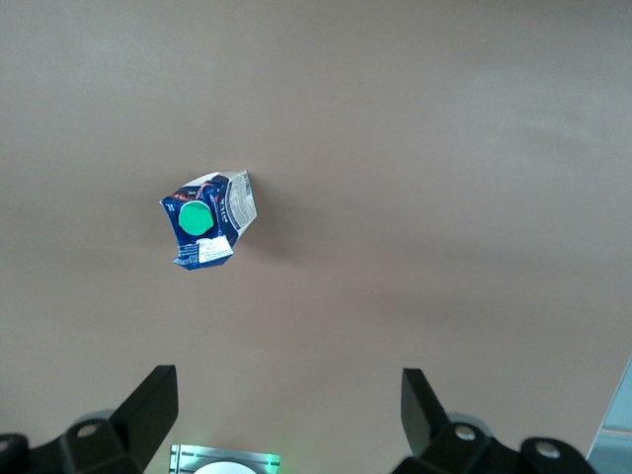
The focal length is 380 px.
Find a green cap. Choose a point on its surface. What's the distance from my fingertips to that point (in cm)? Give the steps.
Where the fingertips would meet: at (293, 377), depth ≈ 16.4 cm
Green cap: at (196, 217), depth ≈ 37.5 cm
Forward = object depth − fingertip depth = 37.5 − 16.4 = 21.1 cm
Right of the fingertips ≈ -10.9 cm
Down from the fingertips ≈ -8.0 cm
Straight-line distance = √(forward² + right² + down²) = √(21.1² + (-10.9)² + (-8.0)²) = 25.1 cm
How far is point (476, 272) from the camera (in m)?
0.61
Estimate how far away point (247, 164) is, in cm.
55.4
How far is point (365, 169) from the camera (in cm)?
56.2
